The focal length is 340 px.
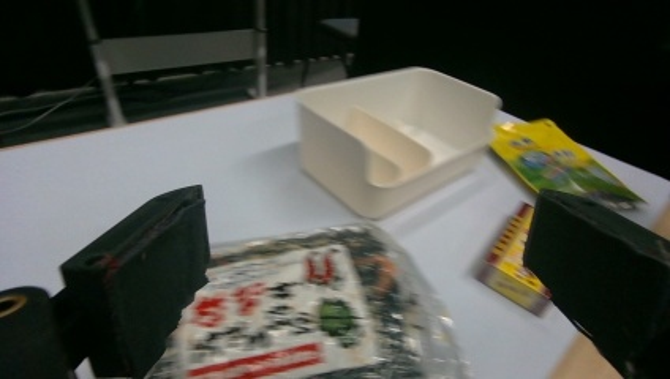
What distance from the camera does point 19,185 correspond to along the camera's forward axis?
33.5cm

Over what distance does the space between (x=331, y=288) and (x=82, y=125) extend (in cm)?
184.9

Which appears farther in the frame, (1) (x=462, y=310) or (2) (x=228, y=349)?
(1) (x=462, y=310)

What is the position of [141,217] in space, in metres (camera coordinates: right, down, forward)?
(-0.041, 0.006, 0.072)

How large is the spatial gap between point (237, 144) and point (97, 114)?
1675 millimetres

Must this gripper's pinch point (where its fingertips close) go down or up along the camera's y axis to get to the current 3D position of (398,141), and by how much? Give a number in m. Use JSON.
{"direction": "up", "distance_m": 0.063}

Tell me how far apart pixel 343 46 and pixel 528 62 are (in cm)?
192.1

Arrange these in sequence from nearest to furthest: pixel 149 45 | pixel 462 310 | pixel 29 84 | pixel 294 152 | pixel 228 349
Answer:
pixel 228 349, pixel 462 310, pixel 294 152, pixel 149 45, pixel 29 84

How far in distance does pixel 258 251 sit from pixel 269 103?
33.9 cm

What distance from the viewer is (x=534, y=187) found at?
1.382 ft

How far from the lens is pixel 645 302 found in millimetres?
62

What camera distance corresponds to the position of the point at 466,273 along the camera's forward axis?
1.024ft

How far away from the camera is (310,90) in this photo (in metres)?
0.38

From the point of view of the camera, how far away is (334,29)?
177.3cm

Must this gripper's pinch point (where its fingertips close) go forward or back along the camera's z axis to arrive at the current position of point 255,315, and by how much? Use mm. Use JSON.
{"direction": "forward", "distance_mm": 109}

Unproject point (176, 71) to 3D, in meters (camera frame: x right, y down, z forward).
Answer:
(-0.964, -0.717, 2.069)

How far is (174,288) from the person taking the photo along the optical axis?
0.240ft

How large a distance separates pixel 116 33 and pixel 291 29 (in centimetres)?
112.1

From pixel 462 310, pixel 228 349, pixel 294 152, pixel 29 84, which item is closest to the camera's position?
pixel 228 349

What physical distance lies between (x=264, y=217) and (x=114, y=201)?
14.7 cm

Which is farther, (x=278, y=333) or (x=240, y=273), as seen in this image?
(x=240, y=273)

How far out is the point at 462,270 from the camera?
12.40 inches

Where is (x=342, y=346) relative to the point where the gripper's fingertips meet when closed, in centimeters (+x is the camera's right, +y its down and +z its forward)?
(-0.5, 8.8, 9.5)

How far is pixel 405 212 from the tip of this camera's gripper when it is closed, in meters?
0.27

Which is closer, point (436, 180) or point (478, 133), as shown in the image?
point (436, 180)

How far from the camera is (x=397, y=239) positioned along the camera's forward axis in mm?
339

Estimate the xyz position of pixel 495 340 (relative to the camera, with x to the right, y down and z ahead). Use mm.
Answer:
(123, 116, 262)
